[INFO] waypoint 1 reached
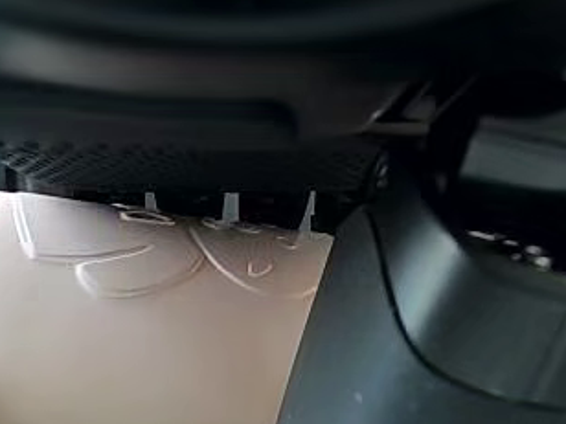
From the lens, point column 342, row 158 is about eighty millimetres away.
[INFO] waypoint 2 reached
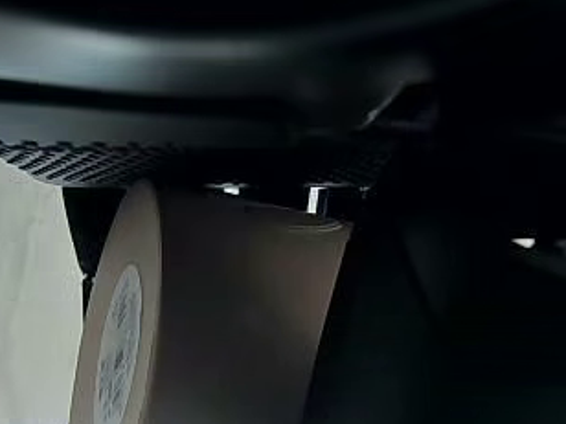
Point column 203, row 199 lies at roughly eighty-eight millimetres from the camera.
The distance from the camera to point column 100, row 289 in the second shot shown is one hundred one millimetres.
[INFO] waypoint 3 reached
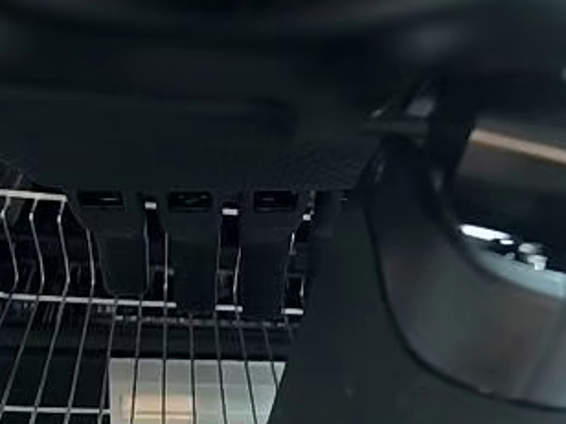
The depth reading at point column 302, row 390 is seventy millimetres.
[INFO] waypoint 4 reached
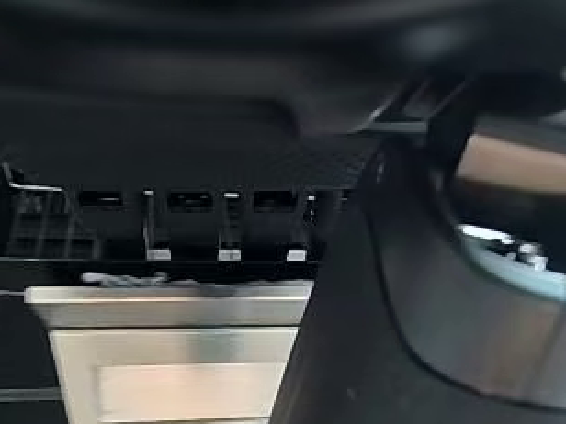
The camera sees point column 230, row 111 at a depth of sixty millimetres.
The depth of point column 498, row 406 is fifty-six millimetres.
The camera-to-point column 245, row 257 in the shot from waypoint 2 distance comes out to eighty-three millimetres.
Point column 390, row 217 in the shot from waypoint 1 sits sixty-three millimetres from the camera.
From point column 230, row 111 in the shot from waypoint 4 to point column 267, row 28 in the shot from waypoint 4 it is eleven millimetres.
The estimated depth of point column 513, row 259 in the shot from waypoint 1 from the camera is fifty-six millimetres.
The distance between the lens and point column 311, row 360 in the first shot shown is seventy-two millimetres.
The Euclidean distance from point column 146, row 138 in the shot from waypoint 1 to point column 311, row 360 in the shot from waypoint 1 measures thirty-five millimetres.
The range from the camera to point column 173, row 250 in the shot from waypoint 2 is eighty-one millimetres.
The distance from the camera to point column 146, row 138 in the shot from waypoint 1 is fifty-nine millimetres.
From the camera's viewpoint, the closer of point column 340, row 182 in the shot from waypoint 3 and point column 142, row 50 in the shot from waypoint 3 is point column 142, row 50 in the shot from waypoint 3.
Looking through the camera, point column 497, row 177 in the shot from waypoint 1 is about sixty millimetres away.
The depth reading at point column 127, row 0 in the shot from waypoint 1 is forty-six millimetres.
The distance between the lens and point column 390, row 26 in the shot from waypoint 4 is fifty-three millimetres.
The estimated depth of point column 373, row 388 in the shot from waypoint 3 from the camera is sixty millimetres.
